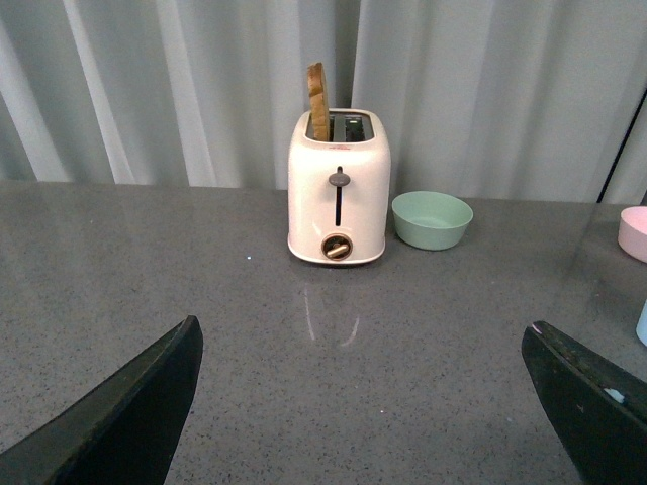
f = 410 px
Along the tool's pointing axis, how far past the tip is the toaster? -> 0.367 m
